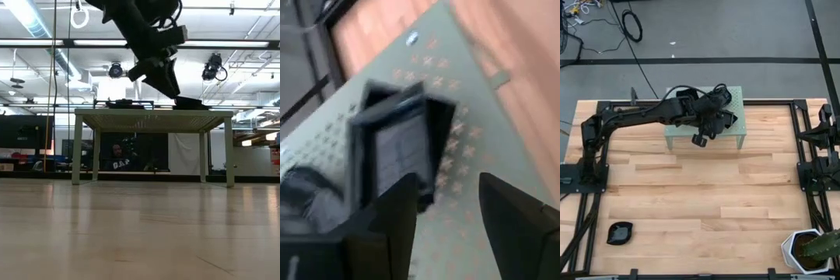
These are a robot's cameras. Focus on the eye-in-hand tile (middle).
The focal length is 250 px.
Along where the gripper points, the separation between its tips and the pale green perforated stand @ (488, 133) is 34 millimetres.
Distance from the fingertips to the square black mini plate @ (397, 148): 44 millimetres.
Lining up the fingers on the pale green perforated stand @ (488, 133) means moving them 23 millimetres to the right and 13 millimetres up.
